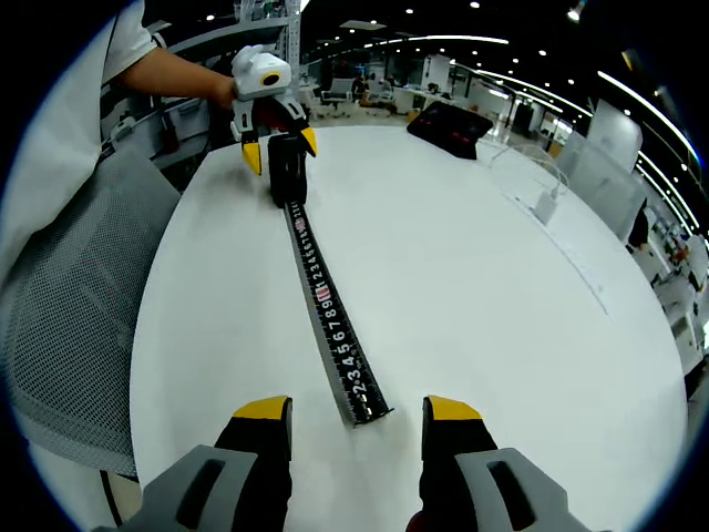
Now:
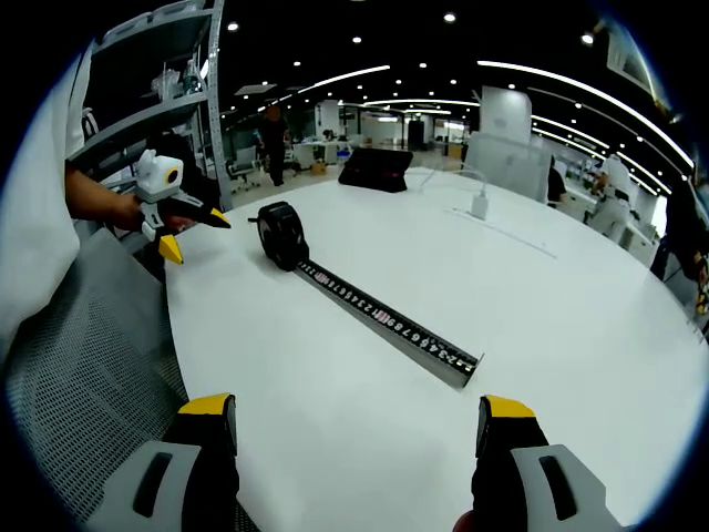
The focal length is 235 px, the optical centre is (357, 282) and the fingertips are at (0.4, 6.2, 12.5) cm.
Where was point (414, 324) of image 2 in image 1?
[347, 319]
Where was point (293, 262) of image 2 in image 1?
[286, 199]
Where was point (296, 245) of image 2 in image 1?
[294, 181]
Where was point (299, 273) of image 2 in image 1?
[286, 212]
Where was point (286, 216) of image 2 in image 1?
[293, 149]
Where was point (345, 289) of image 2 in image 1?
[310, 245]
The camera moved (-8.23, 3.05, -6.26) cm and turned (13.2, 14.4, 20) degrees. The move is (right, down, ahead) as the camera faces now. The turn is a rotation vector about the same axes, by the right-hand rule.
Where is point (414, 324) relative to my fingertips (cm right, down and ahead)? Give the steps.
In image 1: (347, 319)
Lens distortion: small
Without the rotation = (347, 319) rotated by (-13.2, -14.4, -20) degrees = (309, 392)
Parallax in x = 309 - 414 = -105 px
Pixels from centre = 309 - 357 = -48 px
Depth = (focal length × move right - pixels from centre × move ahead) / parallax = (235 × (-8.23) - (-48) × (-6.26)) / (-105) = (-1934.05 - 300.48) / (-105) = -2234.53 / (-105) = 21.3 cm
Right of the camera ≈ 5.4 cm
Down from the camera ≈ 3.9 cm
Offset = (right, down, depth) - fingertips = (5.4, 3.9, 21.3) - (0.4, 6.2, 12.5) = (5.0, -2.3, 8.8) cm
Would closing now pinch that exact spot? no
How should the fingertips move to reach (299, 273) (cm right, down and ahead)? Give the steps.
In image 1: (286, 212)
Lens distortion: small
Without the rotation = (286, 212) rotated by (-13.2, -14.4, -20) degrees = (206, 304)
Parallax in x = 206 - 299 = -93 px
Pixels from centre = 206 - 357 = -151 px
Depth = (focal length × move right - pixels from centre × move ahead) / parallax = (235 × (-8.23) - (-151) × (-6.26)) / (-93) = (-1934.05 - 945.26) / (-93) = -2879.31 / (-93) = 31.0 cm
Right of the camera = (x - centre x) × depth / focal length = (299 - 357) × 31.0 / 235 = -7.7 cm
Down from the camera = (y - centre y) × depth / focal length = (273 - 282) × 31.0 / 235 = -1.2 cm
Offset = (right, down, depth) - fingertips = (-7.7, -1.2, 31.0) - (0.4, 6.2, 12.5) = (-8.1, -7.4, 18.5) cm
Would closing now pinch that exact spot? no
